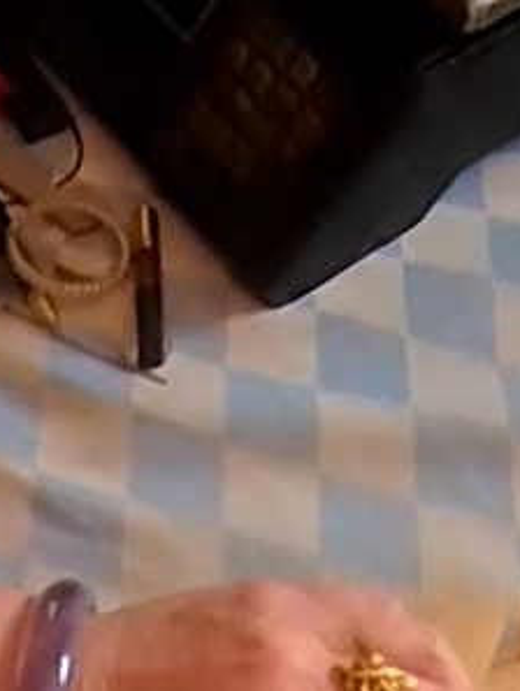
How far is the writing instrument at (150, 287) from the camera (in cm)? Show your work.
Opposite edges: (146, 204), (150, 371)
Physical span ≈ 6.2 cm
Apparent span = √((150 - 146)² + (371 - 204)²) = 167 px
Focal length ≈ 1320 px
Depth = focal length · physical span / apparent span = 1320 · 6.2 / 167 = 49.0 cm
